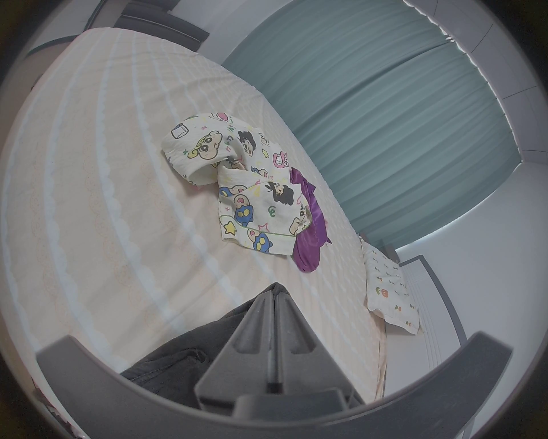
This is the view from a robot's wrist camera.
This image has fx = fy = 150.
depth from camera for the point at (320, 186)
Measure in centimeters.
86.4 centimeters.

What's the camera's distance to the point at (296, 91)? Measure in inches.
47.5 inches.

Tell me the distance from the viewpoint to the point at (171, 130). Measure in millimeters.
171 millimeters.

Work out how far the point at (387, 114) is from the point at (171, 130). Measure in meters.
1.660 meters.

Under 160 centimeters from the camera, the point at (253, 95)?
Yes.

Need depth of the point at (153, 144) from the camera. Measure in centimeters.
18.2 centimeters.

